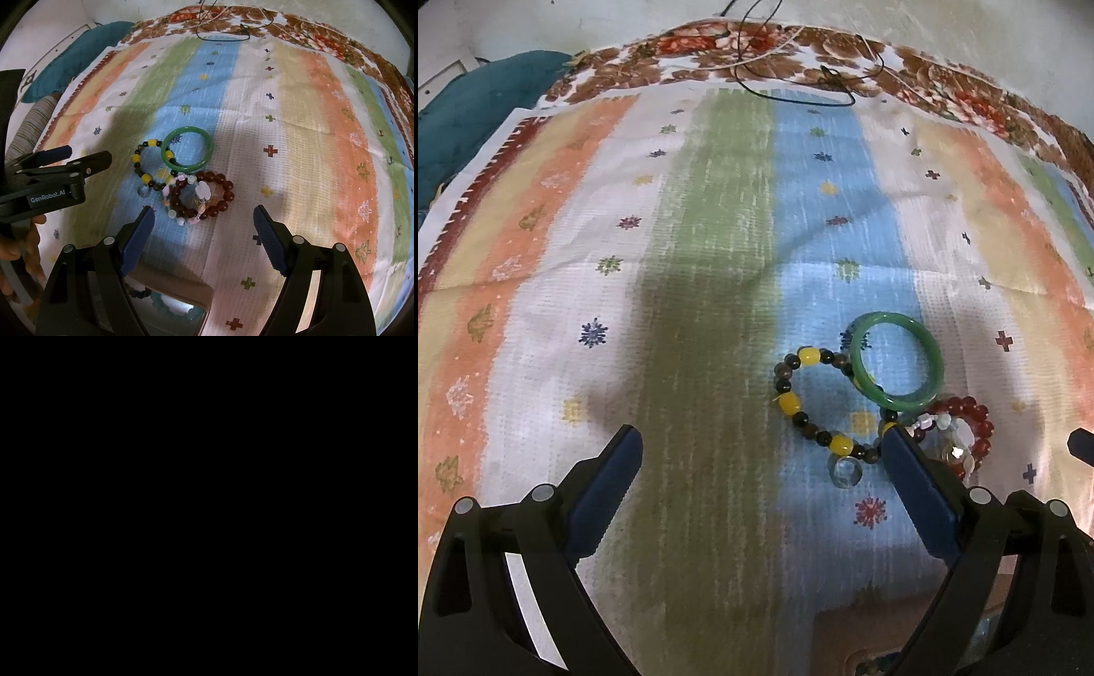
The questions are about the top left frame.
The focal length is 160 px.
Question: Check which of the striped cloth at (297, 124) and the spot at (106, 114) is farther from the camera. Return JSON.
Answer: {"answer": "spot at (106, 114)"}

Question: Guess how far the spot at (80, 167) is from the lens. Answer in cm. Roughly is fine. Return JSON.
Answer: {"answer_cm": 10}

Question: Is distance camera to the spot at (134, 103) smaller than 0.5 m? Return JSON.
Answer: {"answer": true}

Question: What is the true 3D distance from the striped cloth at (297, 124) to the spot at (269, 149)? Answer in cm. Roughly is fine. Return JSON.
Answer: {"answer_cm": 8}

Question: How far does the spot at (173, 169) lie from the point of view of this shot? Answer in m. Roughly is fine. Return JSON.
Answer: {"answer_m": 0.21}

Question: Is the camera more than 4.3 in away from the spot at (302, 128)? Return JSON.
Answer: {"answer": true}

